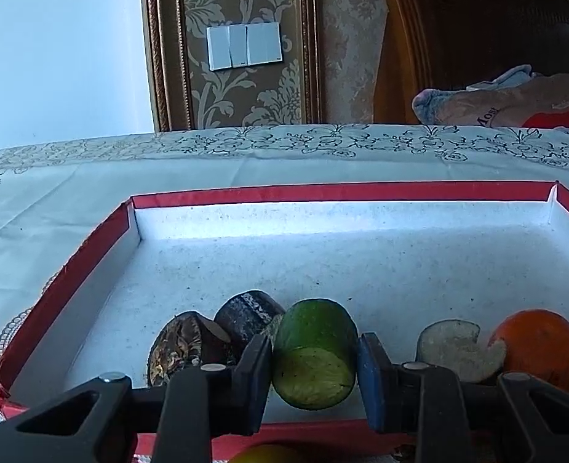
3D dist pixel (52, 201) to pixel (381, 268) ... 13.1 inches
point-to-point distance pixel (473, 50)–pixel (497, 250) ... 48.1 inches
distant one of pixel (497, 250), pixel (52, 201) ... pixel (52, 201)
